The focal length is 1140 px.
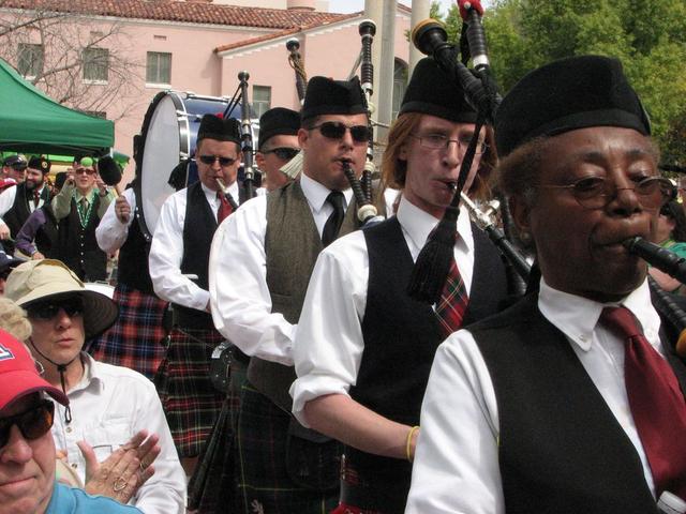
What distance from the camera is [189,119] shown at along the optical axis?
320 inches

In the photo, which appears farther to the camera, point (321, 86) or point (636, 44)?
point (636, 44)

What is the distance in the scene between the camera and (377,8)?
16172 millimetres

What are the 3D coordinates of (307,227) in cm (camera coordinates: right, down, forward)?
(-13, -10, 404)

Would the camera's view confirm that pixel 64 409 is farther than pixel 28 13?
No

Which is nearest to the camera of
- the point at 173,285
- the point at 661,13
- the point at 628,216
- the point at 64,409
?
the point at 628,216

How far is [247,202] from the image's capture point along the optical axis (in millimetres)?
4234

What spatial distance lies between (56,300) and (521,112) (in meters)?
2.30

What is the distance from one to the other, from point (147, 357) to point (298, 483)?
3.69 metres

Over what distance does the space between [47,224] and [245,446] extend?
21.1 feet

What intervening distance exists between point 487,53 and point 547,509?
43.8 inches

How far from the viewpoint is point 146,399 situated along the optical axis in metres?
3.62

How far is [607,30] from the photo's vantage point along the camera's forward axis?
32.3 m

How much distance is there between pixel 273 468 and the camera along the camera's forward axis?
394 cm

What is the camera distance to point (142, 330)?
727 cm

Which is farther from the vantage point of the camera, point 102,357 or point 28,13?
point 28,13

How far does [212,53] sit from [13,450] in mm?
45276

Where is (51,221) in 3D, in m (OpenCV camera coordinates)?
(-2.57, -0.32, 10.04)

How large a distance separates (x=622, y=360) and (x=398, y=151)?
56.9 inches

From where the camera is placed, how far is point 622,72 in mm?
1846

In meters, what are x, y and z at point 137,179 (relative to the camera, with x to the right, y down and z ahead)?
(-1.48, -0.56, 8.20)

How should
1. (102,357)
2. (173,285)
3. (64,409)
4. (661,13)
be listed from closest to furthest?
1. (64,409)
2. (173,285)
3. (102,357)
4. (661,13)

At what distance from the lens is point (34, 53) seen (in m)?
30.0
